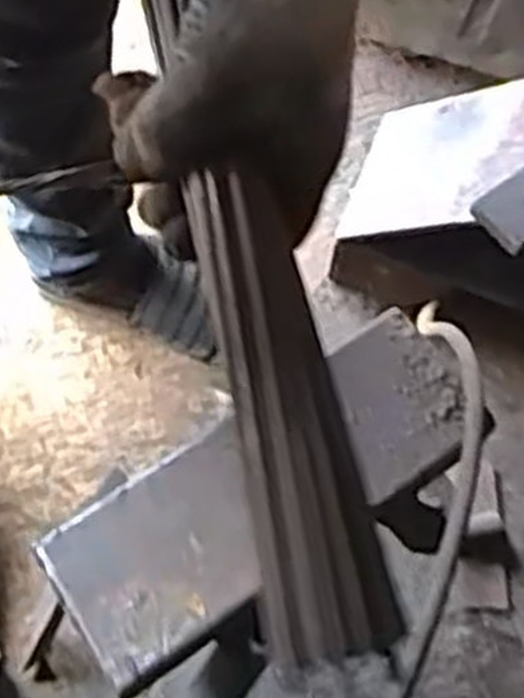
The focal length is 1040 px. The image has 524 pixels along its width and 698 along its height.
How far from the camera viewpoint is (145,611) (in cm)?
62.1

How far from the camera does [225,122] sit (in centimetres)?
38.2

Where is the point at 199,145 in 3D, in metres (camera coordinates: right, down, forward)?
(-0.023, -0.076, 0.383)

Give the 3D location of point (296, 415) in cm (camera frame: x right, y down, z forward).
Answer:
(1.1, 2.2, 36.8)

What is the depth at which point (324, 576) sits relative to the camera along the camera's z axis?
354 mm

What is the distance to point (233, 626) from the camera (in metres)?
0.647

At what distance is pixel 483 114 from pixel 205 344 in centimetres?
32.2

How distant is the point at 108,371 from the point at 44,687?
0.274 metres

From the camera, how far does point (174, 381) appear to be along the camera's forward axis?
0.981 meters

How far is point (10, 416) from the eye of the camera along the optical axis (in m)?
0.960

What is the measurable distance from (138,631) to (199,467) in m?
0.101

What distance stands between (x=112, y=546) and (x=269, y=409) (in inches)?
11.72

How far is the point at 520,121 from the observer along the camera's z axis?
0.868 meters

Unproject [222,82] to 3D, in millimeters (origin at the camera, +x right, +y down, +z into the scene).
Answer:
(-14, -98, 375)

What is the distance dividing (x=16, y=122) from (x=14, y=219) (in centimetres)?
14.0

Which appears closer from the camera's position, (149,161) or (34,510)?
(149,161)

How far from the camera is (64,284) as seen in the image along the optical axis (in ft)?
3.000

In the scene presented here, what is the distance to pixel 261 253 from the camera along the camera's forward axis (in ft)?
1.276

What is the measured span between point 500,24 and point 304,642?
0.816 meters
